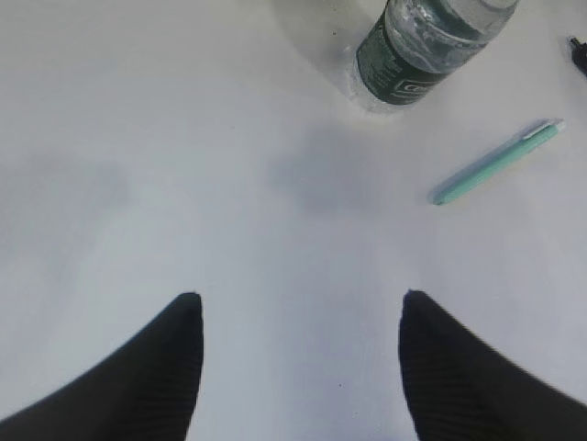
The range from the camera to the spot at pixel [228, 140] is 325 millimetres.
The spot at pixel [117, 29] is at a depth of 322 millimetres.
From the viewpoint of this photo, the spot at pixel [272, 378] is 308 millimetres away.
The distance from the camera to the spot at pixel [152, 296] is 301 millimetres.
Measured from the camera, the spot at pixel [310, 213] is 329 millimetres away.
The distance between the camera and the spot at pixel [300, 135] comes out to 336 millimetres.
The distance between the lens and the spot at pixel [226, 93] is 330 millimetres.
